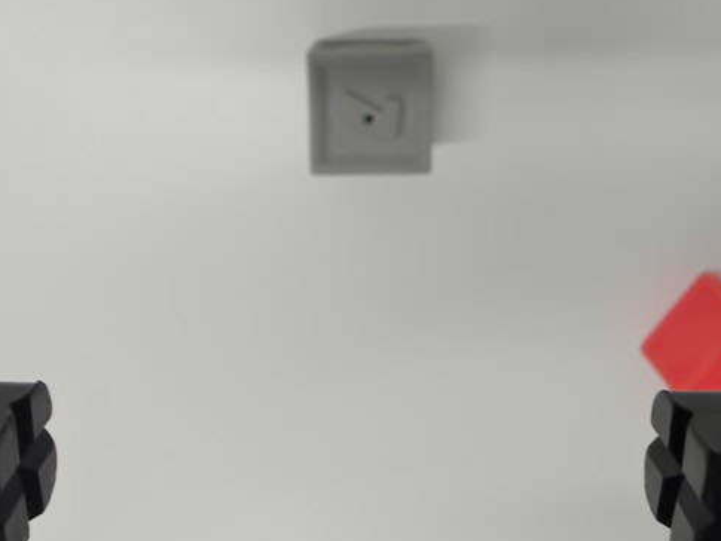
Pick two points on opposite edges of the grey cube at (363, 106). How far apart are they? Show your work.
Real span ≈ 5.2 cm
Endpoints: (311, 106), (431, 106)
Apparent span = 431 - 311 = 120 px
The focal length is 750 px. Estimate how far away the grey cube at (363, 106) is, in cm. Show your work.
Distance = focal length * real span / apparent span = 750 * 5.2 / 120 = 32.5 cm
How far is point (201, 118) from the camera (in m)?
0.382
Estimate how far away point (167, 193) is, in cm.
39.4
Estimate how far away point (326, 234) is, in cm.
39.9
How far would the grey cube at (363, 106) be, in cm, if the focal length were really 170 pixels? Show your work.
Distance = focal length * real span / apparent span = 170 * 5.2 / 120 = 7.4 cm
